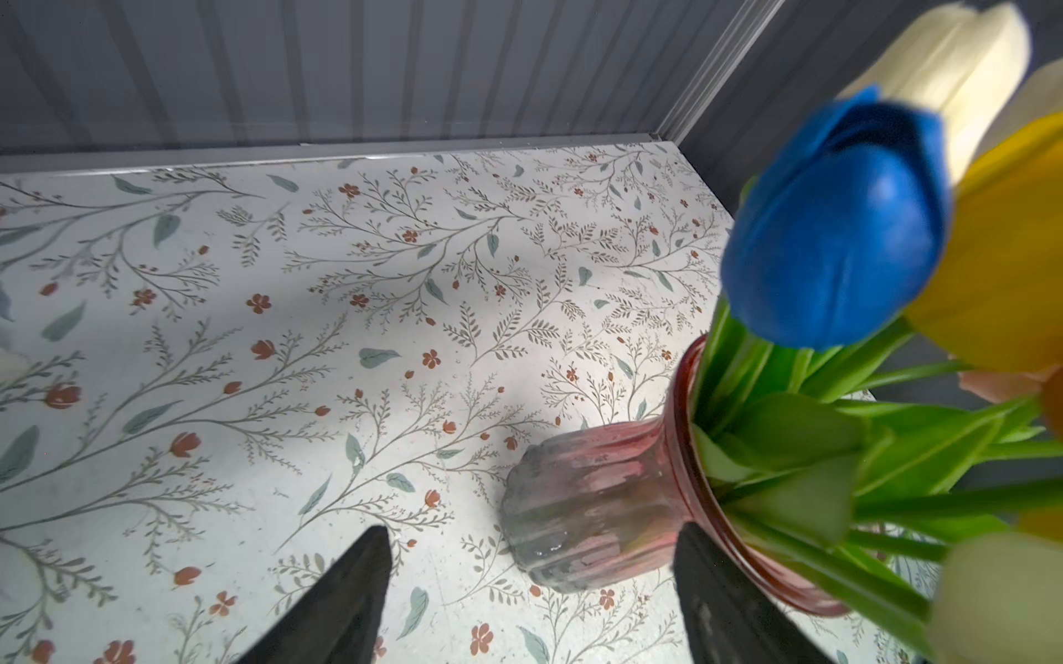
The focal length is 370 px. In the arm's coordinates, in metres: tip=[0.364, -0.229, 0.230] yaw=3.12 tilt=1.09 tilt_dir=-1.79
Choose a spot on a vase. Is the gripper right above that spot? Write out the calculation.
Vase: at (607, 489)
Going straight down, the gripper lands at: (426, 576)
Error right in the image ≈ 0.070 m
Error up in the image ≈ 0.032 m
Image right, in the arm's axes = (cos(yaw), sin(yaw)) = (cos(3.12), sin(3.12)) = (-1.000, 0.022)
Image up, in the arm's axes = (-sin(yaw), cos(yaw)) = (-0.022, -1.000)
Move = error right · image right + error up · image up = 0.070 · (-1.000, 0.022) + 0.032 · (-0.022, -1.000) = (-0.071, -0.030) m
Goal = tip + move = (0.364, -0.229) + (-0.071, -0.030) = (0.293, -0.259) m
Distance to move = √((-0.071)² + (-0.030)²) = 0.077 m
Lined up (within 0.02 m)? 0.077 ≥ 0.02, so no
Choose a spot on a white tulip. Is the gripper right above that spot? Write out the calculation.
White tulip: at (954, 63)
Going straight down, the gripper lands at: (426, 576)
Error right in the image ≈ 0.058 m
Error up in the image ≈ 0.075 m
Image right, in the arm's axes = (cos(yaw), sin(yaw)) = (cos(3.12), sin(3.12)) = (-1.000, 0.022)
Image up, in the arm's axes = (-sin(yaw), cos(yaw)) = (-0.022, -1.000)
Move = error right · image right + error up · image up = 0.058 · (-1.000, 0.022) + 0.075 · (-0.022, -1.000) = (-0.060, -0.074) m
Goal = tip + move = (0.364, -0.229) + (-0.060, -0.074) = (0.304, -0.303) m
Distance to move = √((-0.060)² + (-0.074)²) = 0.095 m
Lined up (within 0.02 m)? 0.095 ≥ 0.02, so no
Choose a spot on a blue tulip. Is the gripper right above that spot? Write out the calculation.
Blue tulip: at (839, 236)
Going straight down, the gripper lands at: (426, 576)
Error right in the image ≈ 0.023 m
Error up in the image ≈ 0.033 m
Image right, in the arm's axes = (cos(yaw), sin(yaw)) = (cos(3.12), sin(3.12)) = (-1.000, 0.022)
Image up, in the arm's axes = (-sin(yaw), cos(yaw)) = (-0.022, -1.000)
Move = error right · image right + error up · image up = 0.023 · (-1.000, 0.022) + 0.033 · (-0.022, -1.000) = (-0.024, -0.032) m
Goal = tip + move = (0.364, -0.229) + (-0.024, -0.032) = (0.340, -0.261) m
Distance to move = √((-0.024)² + (-0.032)²) = 0.040 m
Lined up (within 0.02 m)? 0.040 ≥ 0.02, so no
